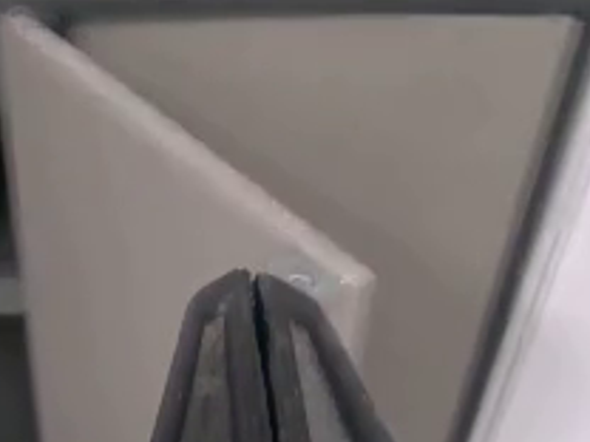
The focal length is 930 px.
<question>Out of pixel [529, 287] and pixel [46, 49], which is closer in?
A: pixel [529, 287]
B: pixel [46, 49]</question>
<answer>B</answer>
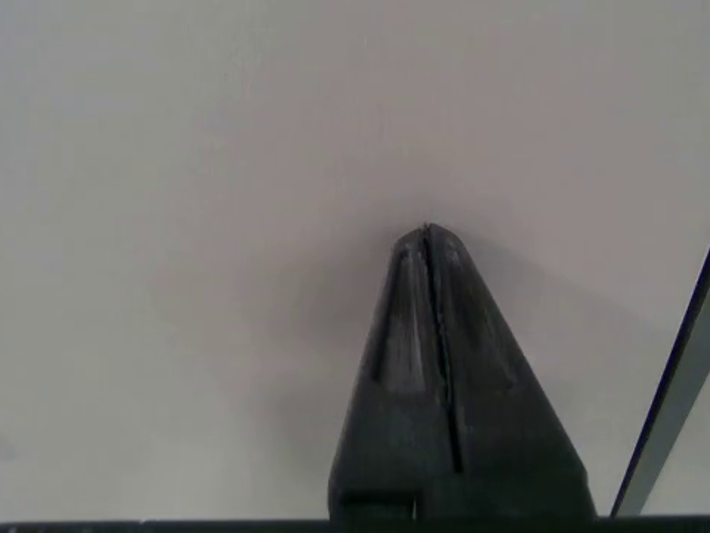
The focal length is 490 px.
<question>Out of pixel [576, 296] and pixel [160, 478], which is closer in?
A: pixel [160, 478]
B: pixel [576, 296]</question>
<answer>B</answer>
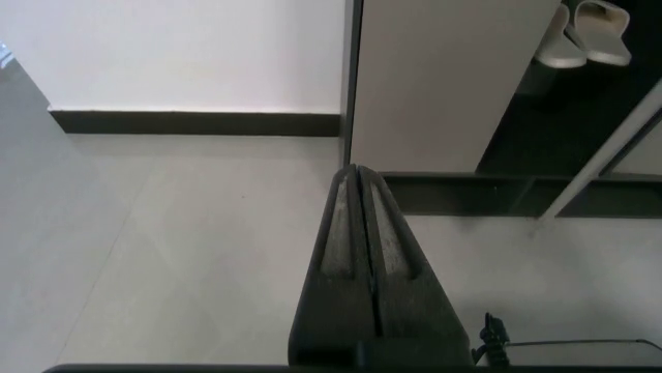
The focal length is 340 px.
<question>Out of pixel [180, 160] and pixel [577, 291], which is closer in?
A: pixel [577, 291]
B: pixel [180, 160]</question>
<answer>A</answer>
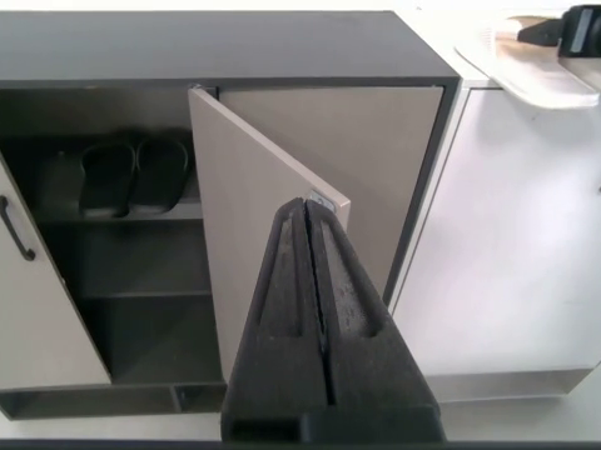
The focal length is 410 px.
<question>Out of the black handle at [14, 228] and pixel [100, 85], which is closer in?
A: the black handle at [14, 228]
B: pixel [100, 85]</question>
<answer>B</answer>
